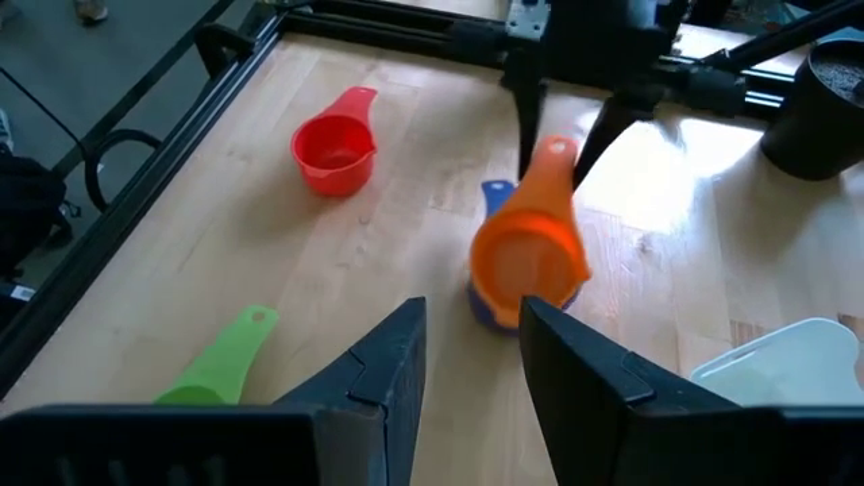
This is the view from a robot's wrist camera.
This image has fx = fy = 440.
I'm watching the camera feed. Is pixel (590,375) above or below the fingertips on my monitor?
below
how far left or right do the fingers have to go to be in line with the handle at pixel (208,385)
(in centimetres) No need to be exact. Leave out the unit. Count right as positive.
-16
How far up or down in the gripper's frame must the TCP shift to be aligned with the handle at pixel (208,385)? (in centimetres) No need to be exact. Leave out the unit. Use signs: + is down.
13
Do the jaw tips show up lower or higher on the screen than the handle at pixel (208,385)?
higher
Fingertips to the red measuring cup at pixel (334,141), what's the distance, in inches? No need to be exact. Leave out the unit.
14
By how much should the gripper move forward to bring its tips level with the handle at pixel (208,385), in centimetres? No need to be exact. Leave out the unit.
15
